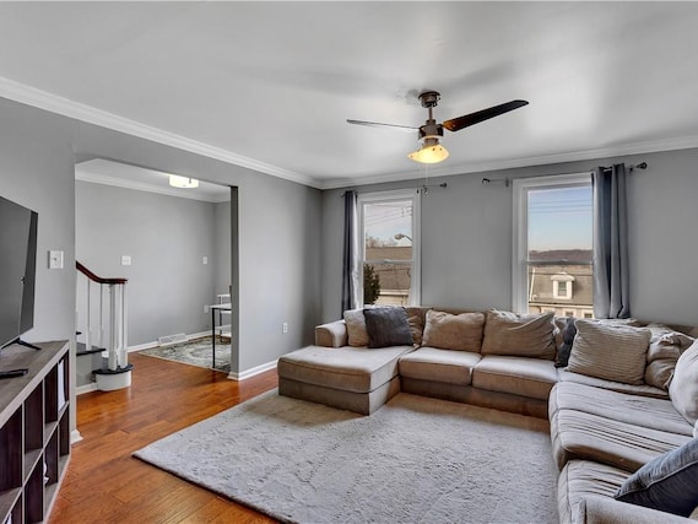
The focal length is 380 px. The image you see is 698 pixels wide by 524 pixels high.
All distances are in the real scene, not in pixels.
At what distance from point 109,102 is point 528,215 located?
4.12m

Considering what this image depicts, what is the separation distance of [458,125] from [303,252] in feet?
10.2

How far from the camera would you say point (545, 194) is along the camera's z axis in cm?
425

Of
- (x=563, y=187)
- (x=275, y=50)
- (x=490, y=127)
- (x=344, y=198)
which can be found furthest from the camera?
(x=344, y=198)

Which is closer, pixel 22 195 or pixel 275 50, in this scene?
pixel 275 50

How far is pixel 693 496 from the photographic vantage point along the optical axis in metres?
1.19

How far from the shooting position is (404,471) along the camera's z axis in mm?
2384

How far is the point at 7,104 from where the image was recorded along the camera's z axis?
2.38 m

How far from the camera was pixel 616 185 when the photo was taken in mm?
3745

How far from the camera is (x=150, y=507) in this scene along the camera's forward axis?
201cm

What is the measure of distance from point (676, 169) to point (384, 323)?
3095mm

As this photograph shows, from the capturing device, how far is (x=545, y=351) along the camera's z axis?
143 inches

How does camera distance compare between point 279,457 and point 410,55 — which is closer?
point 410,55

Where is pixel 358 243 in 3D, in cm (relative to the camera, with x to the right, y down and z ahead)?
(13, -26, 525)

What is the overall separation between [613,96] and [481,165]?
179cm

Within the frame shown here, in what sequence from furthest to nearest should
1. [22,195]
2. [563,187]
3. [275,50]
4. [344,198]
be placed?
[344,198] > [563,187] > [22,195] > [275,50]

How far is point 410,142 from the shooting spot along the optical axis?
365cm

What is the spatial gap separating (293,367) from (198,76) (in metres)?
2.51

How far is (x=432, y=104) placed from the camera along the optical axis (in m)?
2.59

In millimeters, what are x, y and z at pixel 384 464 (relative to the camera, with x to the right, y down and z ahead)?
(227, 1315, 2464)

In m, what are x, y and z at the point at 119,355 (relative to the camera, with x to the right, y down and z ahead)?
(-2.46, 1.00, 3.94)

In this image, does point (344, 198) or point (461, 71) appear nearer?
point (461, 71)

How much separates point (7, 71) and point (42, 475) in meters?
2.30
